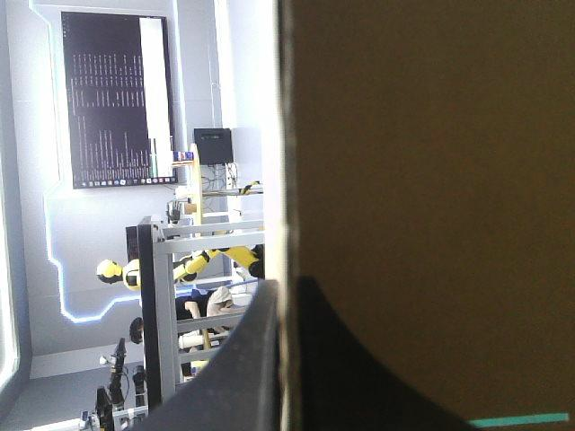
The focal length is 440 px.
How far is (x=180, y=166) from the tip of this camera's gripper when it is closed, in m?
4.365

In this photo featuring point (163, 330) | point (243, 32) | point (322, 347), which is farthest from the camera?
point (243, 32)

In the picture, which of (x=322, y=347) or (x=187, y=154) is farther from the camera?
(x=187, y=154)

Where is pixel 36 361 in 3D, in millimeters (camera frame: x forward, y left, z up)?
(4301, 2370, -1613)

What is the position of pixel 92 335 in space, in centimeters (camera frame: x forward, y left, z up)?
(442.5, 188.3, -140.4)

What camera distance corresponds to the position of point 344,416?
0.198ft

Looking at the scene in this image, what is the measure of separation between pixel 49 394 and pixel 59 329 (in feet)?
1.908

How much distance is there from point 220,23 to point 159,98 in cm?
96.1

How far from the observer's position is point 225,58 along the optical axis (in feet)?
14.429

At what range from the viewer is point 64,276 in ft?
14.133

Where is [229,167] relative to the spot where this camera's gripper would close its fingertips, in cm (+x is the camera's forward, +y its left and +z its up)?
(425.4, 53.8, 28.8)

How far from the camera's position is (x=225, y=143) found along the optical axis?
434.7 centimetres

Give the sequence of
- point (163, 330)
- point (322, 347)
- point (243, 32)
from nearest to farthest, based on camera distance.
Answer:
1. point (322, 347)
2. point (163, 330)
3. point (243, 32)

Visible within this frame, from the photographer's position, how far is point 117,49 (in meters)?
4.231

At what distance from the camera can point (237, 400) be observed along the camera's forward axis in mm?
66

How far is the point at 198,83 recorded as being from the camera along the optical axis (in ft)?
14.719

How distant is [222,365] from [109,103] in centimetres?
457.1

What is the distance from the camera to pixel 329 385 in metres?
0.069

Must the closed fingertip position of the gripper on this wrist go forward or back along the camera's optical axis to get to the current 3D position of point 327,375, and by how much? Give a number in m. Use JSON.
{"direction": "back", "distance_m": 0.048}

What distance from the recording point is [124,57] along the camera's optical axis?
425.2 cm

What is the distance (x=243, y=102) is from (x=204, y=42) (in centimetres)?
91.1

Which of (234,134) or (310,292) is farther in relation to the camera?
(234,134)

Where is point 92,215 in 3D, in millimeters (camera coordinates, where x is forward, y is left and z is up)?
(4313, 1849, -209)

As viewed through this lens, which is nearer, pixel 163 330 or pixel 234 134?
pixel 163 330

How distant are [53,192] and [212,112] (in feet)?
5.530

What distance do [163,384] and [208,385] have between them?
5.042 feet

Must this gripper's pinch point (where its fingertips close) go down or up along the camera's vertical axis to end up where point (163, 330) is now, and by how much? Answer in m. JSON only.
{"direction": "down", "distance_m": 0.410}
